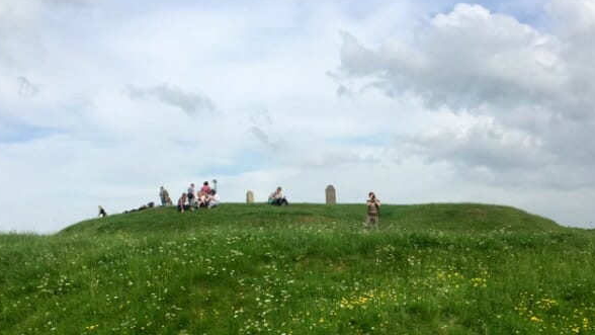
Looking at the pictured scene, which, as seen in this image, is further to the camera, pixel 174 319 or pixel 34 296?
pixel 34 296

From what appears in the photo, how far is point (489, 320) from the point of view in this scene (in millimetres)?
12083

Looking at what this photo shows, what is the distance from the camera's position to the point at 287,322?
12.0 m

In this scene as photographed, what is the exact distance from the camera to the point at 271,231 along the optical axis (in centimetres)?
1960

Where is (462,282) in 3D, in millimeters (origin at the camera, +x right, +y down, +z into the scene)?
(4270, 2980, 14403)

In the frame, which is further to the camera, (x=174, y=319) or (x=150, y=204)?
(x=150, y=204)

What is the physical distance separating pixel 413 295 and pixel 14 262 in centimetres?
1297

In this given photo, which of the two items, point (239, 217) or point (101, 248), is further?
point (239, 217)

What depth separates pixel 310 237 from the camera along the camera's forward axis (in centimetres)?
1813

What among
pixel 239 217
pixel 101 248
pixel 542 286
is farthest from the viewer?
pixel 239 217

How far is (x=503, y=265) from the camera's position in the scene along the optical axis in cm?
1596

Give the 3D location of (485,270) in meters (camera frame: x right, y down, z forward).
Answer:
(5.25, 2.89, 15.60)

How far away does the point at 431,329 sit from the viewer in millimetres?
11698

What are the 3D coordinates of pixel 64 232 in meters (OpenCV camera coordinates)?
(-17.21, 4.79, 41.67)

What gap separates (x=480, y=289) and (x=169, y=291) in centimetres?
767

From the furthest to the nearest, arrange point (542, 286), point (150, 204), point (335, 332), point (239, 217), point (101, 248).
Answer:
point (150, 204) → point (239, 217) → point (101, 248) → point (542, 286) → point (335, 332)

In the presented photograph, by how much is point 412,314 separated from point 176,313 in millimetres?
5430

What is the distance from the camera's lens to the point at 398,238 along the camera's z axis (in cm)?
1850

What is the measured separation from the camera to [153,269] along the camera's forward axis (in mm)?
15561

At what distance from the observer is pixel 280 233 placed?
18892mm

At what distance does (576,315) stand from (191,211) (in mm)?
30788

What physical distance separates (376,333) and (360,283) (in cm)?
310

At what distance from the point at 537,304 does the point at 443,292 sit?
2.14 metres
